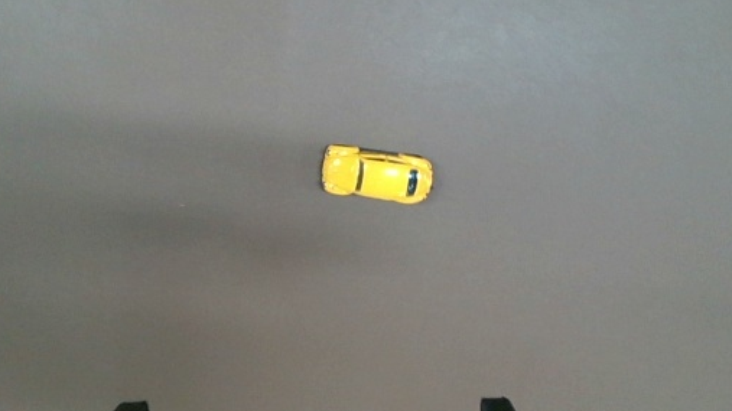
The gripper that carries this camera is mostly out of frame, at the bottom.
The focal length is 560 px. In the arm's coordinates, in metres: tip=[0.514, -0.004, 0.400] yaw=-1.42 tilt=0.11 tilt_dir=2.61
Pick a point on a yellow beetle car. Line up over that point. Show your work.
Yellow beetle car: at (374, 173)
Going straight down, the gripper lands at: (366, 189)
Error right in the picture ~ 0.007 m
Error up in the picture ~ 0.015 m
Picture right, in the arm's axes = (cos(yaw), sin(yaw)) = (cos(-1.42), sin(-1.42)) = (0.150, -0.989)
Picture up, in the arm's axes = (-sin(yaw), cos(yaw)) = (0.989, 0.150)
Move = error right * picture right + error up * picture up = 0.007 * (0.150, -0.989) + 0.015 * (0.989, 0.150) = (0.016, -0.005) m
Goal = tip + move = (0.514, -0.004) + (0.016, -0.005) = (0.530, -0.009) m
Length of the move = sqrt(0.016**2 + (-0.005)**2) = 0.017 m
Lined up to begin with (within 0.02 m)? 0.017 < 0.02, so yes
